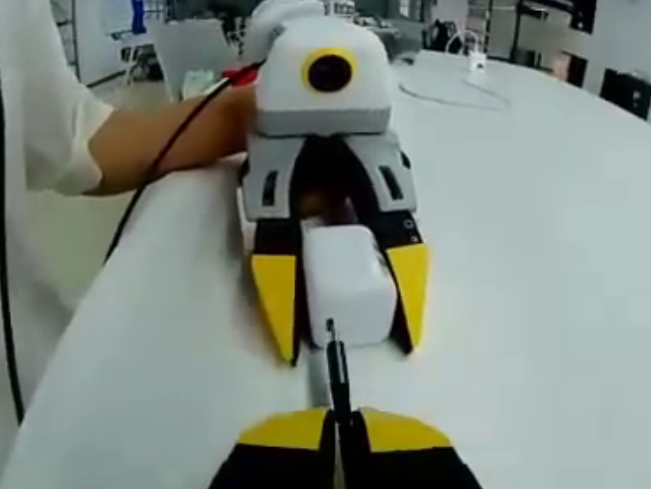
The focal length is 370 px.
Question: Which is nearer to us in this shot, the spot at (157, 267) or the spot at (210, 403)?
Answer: the spot at (210, 403)

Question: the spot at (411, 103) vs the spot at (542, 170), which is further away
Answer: the spot at (411, 103)

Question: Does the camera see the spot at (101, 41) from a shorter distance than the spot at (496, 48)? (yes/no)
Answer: yes

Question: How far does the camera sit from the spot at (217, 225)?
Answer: approximately 0.244m

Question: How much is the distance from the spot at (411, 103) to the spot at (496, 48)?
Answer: approximately 6.123m

